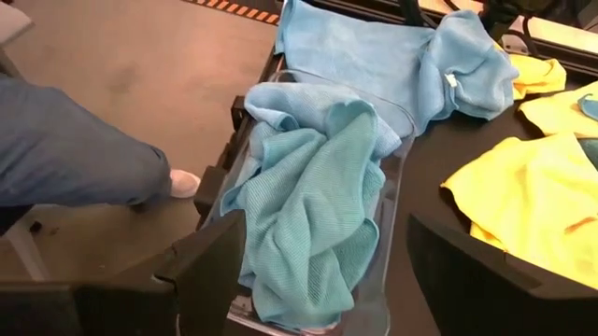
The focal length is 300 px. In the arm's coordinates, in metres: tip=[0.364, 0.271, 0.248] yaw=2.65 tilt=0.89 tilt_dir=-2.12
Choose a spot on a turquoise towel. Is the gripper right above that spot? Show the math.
Turquoise towel: pixel (308, 200)
Spot straight below the gripper: (303, 286)
Offset right in the picture ≈ 0.005 m
Offset up in the picture ≈ 0.069 m
Picture right, in the arm's axes = (cos(yaw), sin(yaw)) = (cos(2.65), sin(2.65)) = (-0.882, 0.472)
Picture up, in the arm's axes = (-sin(yaw), cos(yaw)) = (-0.472, -0.882)
Move = offset right × picture right + offset up × picture up = 0.005 × (-0.882, 0.472) + 0.069 × (-0.472, -0.882) = (-0.037, -0.058) m
Goal = tip + move = (0.364, 0.271) + (-0.037, -0.058) = (0.327, 0.213) m
Distance to move = √((-0.037)² + (-0.058)²) = 0.069 m
Lined up (within 0.02 m)? 0.069 ≥ 0.02, so no
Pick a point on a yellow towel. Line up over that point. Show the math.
Yellow towel: pixel (524, 189)
Spot straight below the gripper: (303, 286)
Offset right in the picture ≈ 0.298 m
Offset up in the picture ≈ 0.138 m
Picture right, in the arm's axes = (cos(yaw), sin(yaw)) = (cos(2.65), sin(2.65)) = (-0.882, 0.472)
Picture up, in the arm's axes = (-sin(yaw), cos(yaw)) = (-0.472, -0.882)
Move = offset right × picture right + offset up × picture up = 0.298 × (-0.882, 0.472) + 0.138 × (-0.472, -0.882) = (-0.328, 0.019) m
Goal = tip + move = (0.364, 0.271) + (-0.328, 0.019) = (0.036, 0.290) m
Distance to move = √((-0.328)² + 0.019²) = 0.329 m
Lined up before the move (within 0.02 m)? 0.329 ≥ 0.02, so no
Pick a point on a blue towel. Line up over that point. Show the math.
Blue towel: pixel (439, 71)
Spot straight below the gripper: (303, 286)
Offset right in the picture ≈ 0.218 m
Offset up in the picture ≈ 0.330 m
Picture right, in the arm's axes = (cos(yaw), sin(yaw)) = (cos(2.65), sin(2.65)) = (-0.882, 0.472)
Picture up, in the arm's axes = (-sin(yaw), cos(yaw)) = (-0.472, -0.882)
Move = offset right × picture right + offset up × picture up = 0.218 × (-0.882, 0.472) + 0.330 × (-0.472, -0.882) = (-0.348, -0.188) m
Goal = tip + move = (0.364, 0.271) + (-0.348, -0.188) = (0.016, 0.083) m
Distance to move = √((-0.348)² + (-0.188)²) = 0.396 m
Lined up before the move (within 0.02 m)? 0.396 ≥ 0.02, so no
